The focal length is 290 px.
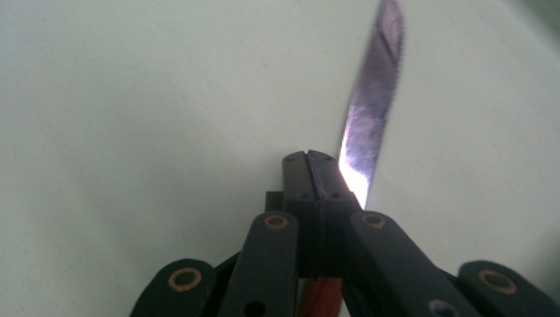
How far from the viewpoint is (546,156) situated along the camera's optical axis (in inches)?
4.38

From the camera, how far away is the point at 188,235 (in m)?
0.111

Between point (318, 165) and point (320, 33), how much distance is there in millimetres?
64

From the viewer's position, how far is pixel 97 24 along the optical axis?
0.126m

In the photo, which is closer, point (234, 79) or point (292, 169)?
point (292, 169)

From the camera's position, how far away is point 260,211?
0.367ft

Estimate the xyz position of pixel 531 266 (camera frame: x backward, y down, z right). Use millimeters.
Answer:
(-105, 40, 93)

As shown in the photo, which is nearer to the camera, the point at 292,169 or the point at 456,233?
the point at 292,169

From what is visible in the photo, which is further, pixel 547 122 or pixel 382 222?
pixel 547 122

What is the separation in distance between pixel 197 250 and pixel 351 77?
9.3 centimetres

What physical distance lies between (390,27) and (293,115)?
0.056 meters

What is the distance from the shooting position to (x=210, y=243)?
0.363 ft

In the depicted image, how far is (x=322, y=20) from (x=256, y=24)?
2.8 cm

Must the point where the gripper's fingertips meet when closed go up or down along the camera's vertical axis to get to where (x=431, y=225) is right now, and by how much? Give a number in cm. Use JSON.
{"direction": "down", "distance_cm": 1.9}

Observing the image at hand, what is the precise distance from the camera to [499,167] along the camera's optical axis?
0.365 feet

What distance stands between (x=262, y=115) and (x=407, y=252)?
0.252 feet

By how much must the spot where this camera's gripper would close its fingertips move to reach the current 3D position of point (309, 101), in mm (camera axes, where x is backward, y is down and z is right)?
(-5, -30, 4)

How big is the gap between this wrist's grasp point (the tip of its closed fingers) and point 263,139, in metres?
0.021

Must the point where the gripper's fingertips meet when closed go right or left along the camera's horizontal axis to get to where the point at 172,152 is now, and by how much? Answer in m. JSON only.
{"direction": "left", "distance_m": 0.052}

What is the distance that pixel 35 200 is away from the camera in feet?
0.377

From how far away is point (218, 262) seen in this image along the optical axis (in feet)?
0.359

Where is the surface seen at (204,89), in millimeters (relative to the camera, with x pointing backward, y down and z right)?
(-120, -29, -31)

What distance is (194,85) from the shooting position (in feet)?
0.394

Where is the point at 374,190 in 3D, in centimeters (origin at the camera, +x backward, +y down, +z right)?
(-11.2, 1.3, 3.7)

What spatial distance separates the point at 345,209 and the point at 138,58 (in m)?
0.107
